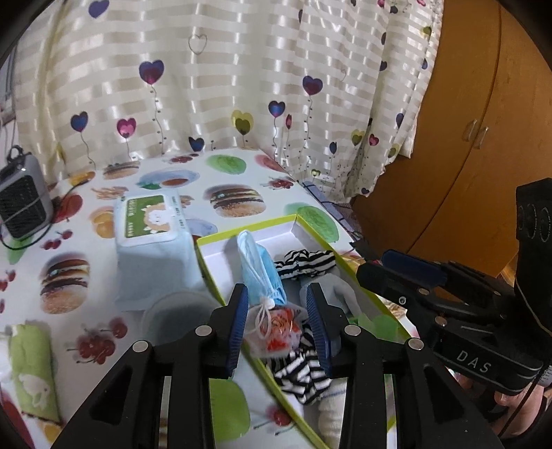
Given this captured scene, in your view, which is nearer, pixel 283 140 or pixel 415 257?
pixel 415 257

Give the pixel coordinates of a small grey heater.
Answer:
(22, 202)

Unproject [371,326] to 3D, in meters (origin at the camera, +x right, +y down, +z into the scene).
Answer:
(0.083, 0.088, 0.158)

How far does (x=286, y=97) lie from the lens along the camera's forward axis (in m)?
0.494

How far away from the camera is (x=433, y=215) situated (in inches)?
28.29

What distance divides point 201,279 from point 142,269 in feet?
0.188

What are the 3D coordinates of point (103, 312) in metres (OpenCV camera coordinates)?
(-0.187, 0.092, 0.161)

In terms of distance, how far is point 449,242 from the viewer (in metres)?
0.669

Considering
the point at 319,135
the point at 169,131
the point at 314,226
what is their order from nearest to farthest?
the point at 314,226
the point at 169,131
the point at 319,135

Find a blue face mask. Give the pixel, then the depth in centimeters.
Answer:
[259, 272], 19.6 centimeters

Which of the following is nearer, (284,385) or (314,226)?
(284,385)

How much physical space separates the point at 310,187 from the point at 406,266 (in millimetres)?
628

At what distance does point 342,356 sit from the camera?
0.218 ft

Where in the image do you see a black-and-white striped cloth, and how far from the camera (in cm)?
(304, 262), 22.1 cm

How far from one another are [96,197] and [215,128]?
345mm

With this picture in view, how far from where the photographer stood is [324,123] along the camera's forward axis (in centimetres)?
65.0

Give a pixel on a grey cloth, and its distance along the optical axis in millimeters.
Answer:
(340, 290), 183 millimeters

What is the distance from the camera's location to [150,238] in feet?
0.570

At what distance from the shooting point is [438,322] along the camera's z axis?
70mm

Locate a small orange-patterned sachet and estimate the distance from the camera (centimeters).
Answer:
(280, 331), 15.5 centimeters

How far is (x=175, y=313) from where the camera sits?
0.459ft

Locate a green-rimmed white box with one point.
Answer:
(248,230)

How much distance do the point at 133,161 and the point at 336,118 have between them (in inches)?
24.75
